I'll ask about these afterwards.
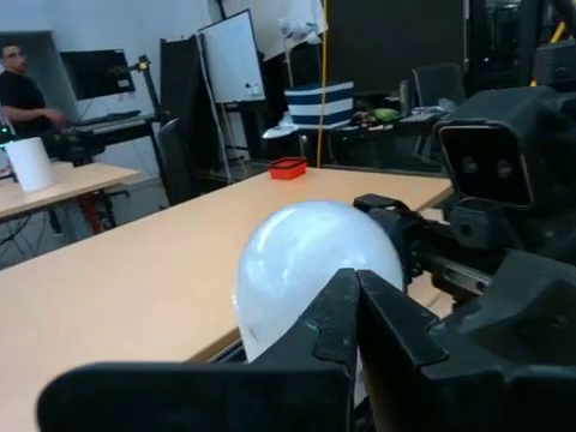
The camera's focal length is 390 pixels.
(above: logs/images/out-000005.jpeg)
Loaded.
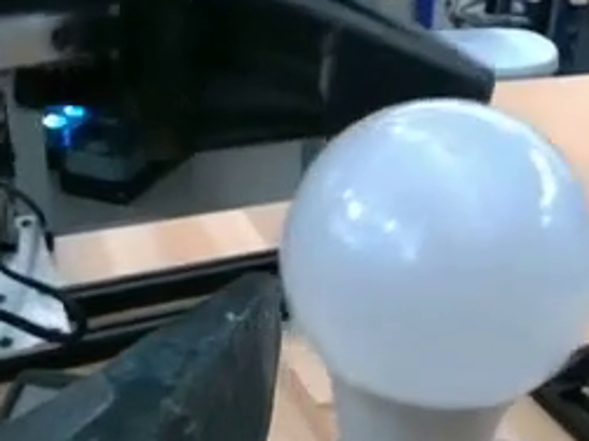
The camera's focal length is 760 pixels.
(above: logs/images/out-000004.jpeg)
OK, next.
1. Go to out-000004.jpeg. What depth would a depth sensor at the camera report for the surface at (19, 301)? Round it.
About 56 centimetres.
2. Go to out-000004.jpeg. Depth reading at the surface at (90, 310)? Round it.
About 57 centimetres.
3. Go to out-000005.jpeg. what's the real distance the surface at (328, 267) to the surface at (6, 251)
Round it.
About 330 centimetres.
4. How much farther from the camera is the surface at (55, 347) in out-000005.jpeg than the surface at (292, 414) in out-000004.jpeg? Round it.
13 centimetres.
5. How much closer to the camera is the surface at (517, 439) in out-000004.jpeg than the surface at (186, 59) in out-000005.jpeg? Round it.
302 centimetres.
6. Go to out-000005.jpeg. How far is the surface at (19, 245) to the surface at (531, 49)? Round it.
About 319 centimetres.
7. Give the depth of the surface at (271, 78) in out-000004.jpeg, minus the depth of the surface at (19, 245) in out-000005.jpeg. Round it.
-264 centimetres.
